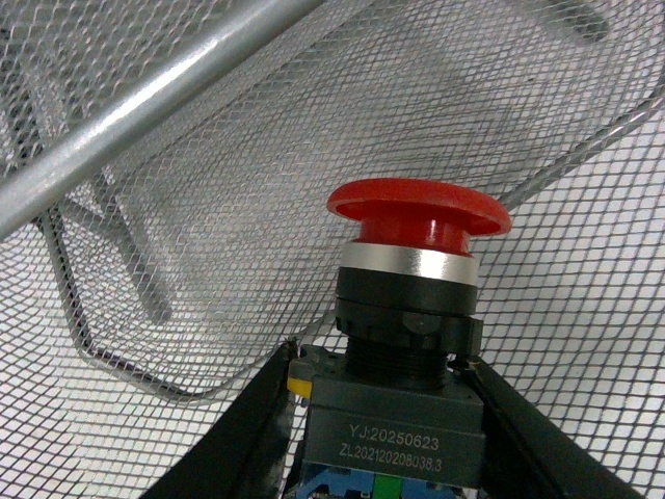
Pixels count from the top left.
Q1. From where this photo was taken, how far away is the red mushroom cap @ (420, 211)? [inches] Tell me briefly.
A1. 3in or so.

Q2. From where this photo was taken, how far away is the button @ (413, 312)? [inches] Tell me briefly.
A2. 3in or so.

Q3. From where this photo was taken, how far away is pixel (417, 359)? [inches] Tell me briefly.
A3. 3in or so.

